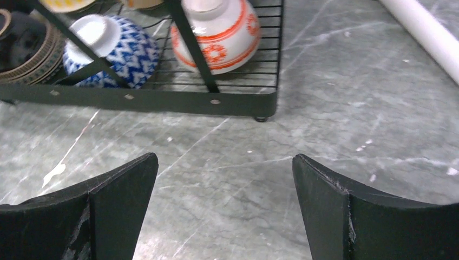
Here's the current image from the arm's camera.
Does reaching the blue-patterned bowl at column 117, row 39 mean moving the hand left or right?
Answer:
left
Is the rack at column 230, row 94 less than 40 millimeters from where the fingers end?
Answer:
nope
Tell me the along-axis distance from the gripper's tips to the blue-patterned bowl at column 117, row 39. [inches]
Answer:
around 6.4 inches
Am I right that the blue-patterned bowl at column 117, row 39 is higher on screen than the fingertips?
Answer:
yep
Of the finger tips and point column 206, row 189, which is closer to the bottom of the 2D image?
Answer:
point column 206, row 189
